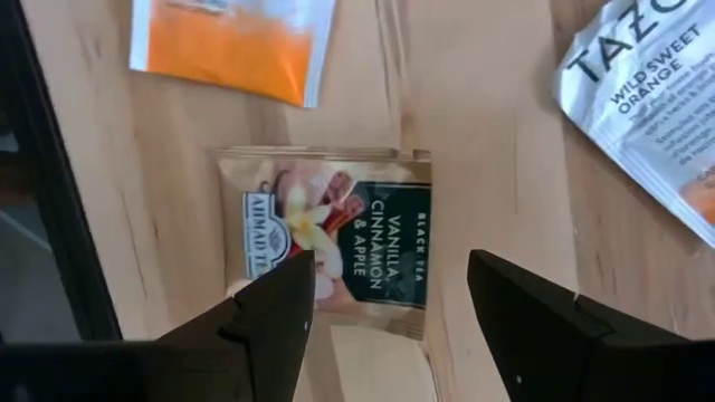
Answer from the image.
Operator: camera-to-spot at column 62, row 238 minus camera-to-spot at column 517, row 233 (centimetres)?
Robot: ~4 cm
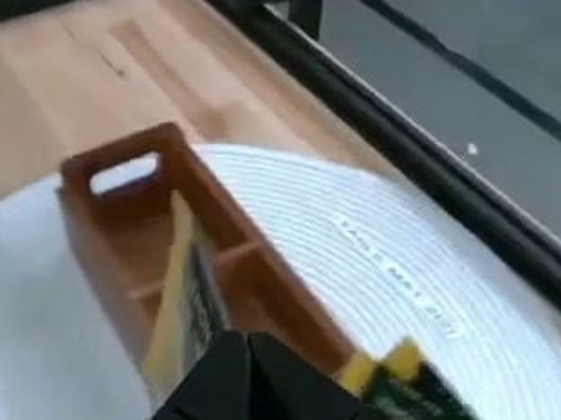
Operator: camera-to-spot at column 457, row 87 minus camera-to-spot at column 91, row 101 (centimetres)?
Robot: ~146 cm
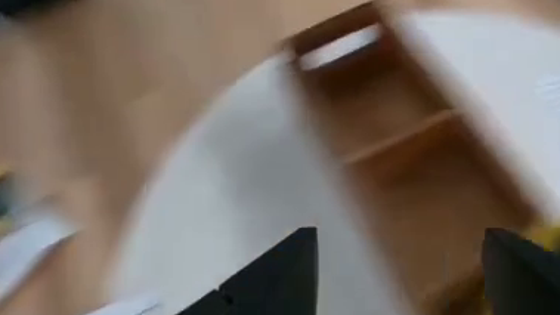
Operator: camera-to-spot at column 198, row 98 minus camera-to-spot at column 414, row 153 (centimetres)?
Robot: ~11 cm
